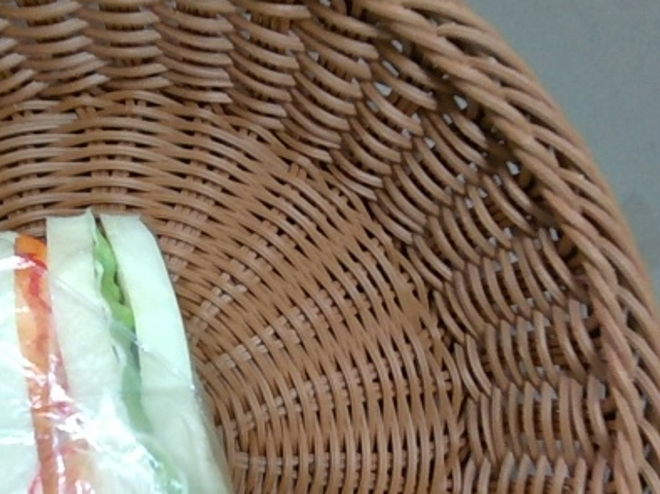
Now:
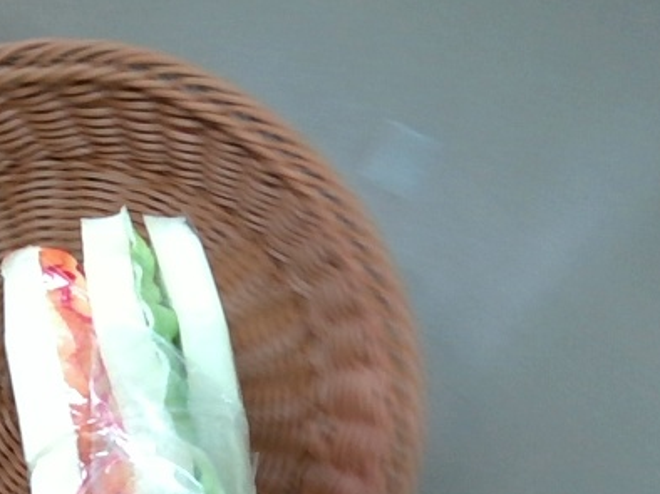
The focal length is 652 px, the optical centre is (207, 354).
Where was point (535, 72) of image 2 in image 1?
out of view
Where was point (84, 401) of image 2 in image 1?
moved
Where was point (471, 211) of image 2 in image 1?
out of view
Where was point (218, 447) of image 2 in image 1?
moved
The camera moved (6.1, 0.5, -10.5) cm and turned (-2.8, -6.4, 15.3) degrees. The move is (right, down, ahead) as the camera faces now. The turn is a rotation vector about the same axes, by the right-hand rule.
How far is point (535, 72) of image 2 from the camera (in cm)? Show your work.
Match in image 1: out of view, so can't triangulate
Estimated depth ≈ 29.4 cm
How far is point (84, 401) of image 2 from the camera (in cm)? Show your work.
Match in image 1: it moved, so can't triangulate
Estimated depth ≈ 13.1 cm
